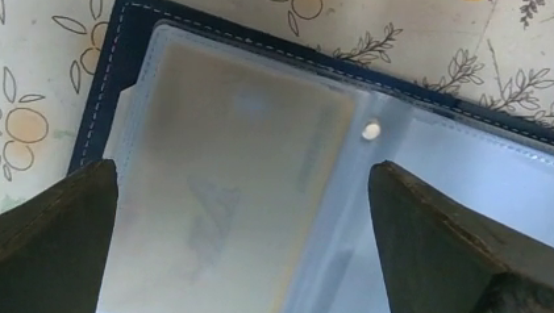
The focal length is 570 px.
camera-to-surface at column 19, row 122 distance ... 167 mm.
the surface at column 362, row 203 camera range ... 177 mm.
camera depth of the surface at column 200, row 108 ... 167 mm.
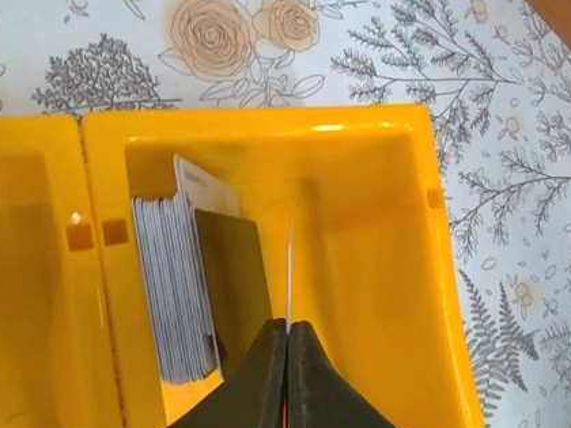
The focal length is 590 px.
camera-to-surface at column 110, row 186 distance ... 169 mm.
the surface at column 314, row 247 camera range ... 272 mm.
camera depth of the surface at column 399, row 228 ... 220 mm.
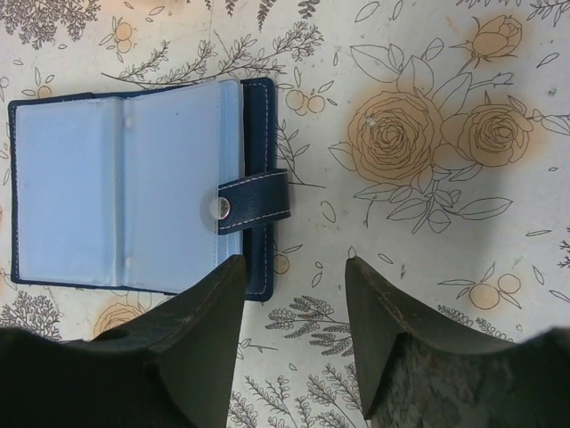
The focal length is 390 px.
camera-to-surface at column 282, row 366 distance ... 182 mm.
the surface at column 232, row 160 camera range ... 169 mm.
camera depth of the surface at column 166, row 399 ... 61 mm.
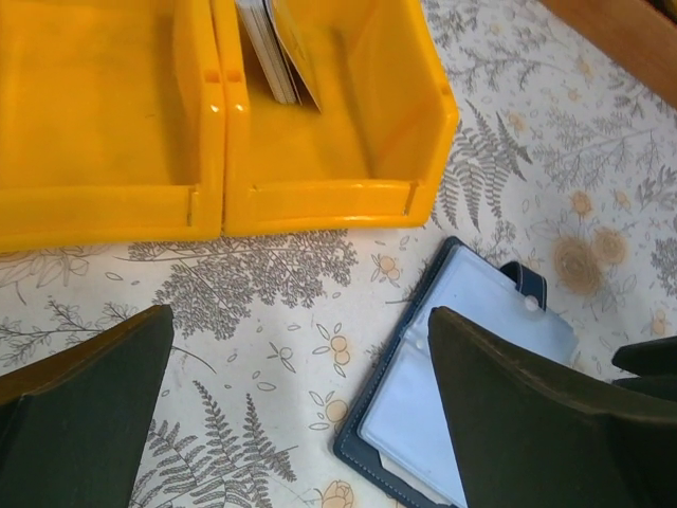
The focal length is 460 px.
camera-to-surface at column 7, row 221 distance ... 184 mm.
the surface at column 514, row 238 camera range ... 333 mm.
camera depth of the surface at column 143, row 225 ... 209 mm.
